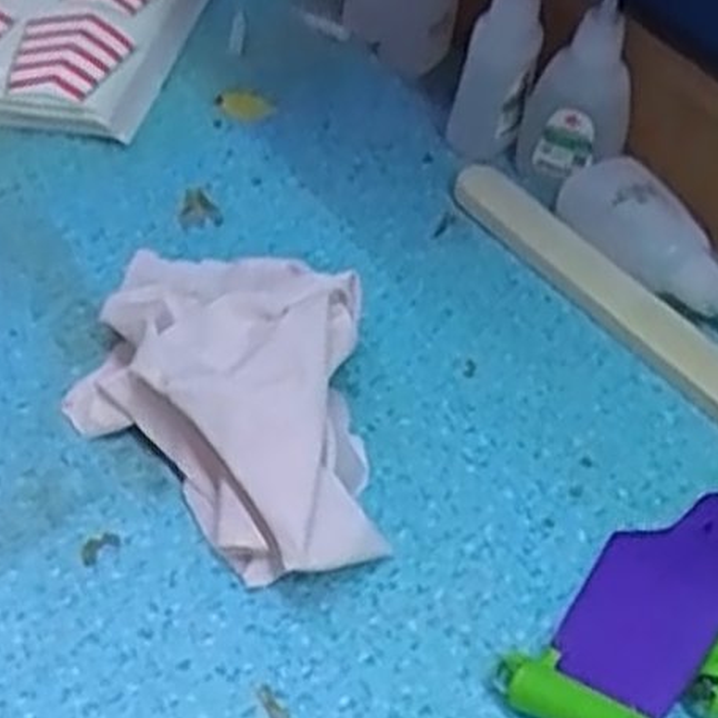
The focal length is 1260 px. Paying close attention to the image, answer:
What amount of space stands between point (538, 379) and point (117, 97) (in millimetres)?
183

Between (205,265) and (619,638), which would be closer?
(619,638)

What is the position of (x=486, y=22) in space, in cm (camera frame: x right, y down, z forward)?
(4.4, -11.6, 43.0)

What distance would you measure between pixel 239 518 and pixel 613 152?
0.194 metres

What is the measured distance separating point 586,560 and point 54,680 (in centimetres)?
14.3

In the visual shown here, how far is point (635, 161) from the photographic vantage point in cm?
43.2

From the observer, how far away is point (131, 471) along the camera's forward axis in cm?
35.4

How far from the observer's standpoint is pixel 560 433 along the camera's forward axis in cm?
37.4

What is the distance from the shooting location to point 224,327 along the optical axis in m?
0.360

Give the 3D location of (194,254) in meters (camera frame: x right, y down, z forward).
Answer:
(-0.055, -0.035, 0.415)

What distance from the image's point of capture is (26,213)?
16.67 inches

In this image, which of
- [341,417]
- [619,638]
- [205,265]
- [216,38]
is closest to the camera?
[619,638]

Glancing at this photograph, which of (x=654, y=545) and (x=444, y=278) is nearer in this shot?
(x=654, y=545)

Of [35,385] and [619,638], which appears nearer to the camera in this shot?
[619,638]

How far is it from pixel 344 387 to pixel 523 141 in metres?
0.126

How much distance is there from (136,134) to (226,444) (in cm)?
16.4

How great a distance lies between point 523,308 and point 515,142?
7.5cm

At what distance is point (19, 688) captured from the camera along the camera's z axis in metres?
0.309

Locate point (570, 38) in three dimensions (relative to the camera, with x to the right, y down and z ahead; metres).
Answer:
(0.071, -0.107, 0.420)

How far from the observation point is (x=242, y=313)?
0.363 meters

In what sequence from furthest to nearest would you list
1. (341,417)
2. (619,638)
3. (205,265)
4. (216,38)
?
1. (216,38)
2. (205,265)
3. (341,417)
4. (619,638)

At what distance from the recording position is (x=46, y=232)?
1.366ft

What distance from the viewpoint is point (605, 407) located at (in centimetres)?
38.1
